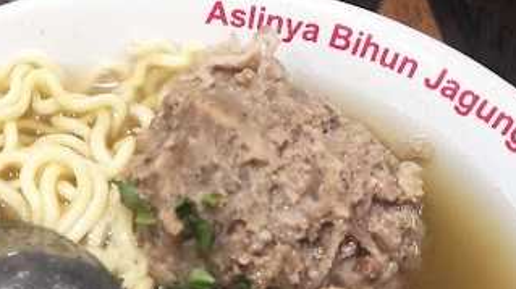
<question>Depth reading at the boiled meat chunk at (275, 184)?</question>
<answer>34.1 centimeters.</answer>
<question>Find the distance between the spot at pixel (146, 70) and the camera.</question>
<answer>38.4 centimeters.</answer>
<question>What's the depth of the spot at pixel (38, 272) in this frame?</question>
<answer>34.4 centimeters.</answer>
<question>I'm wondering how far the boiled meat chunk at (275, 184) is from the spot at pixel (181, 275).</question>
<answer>3.0 centimeters.</answer>
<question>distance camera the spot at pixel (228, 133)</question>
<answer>34.4 centimeters.</answer>
